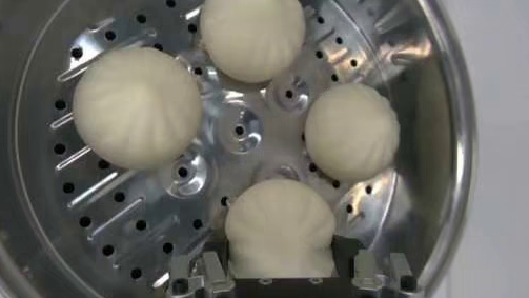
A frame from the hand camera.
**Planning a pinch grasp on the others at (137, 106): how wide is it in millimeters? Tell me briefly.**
Probably around 68 mm.

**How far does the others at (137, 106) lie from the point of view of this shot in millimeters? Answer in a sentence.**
I'd say 187 mm.

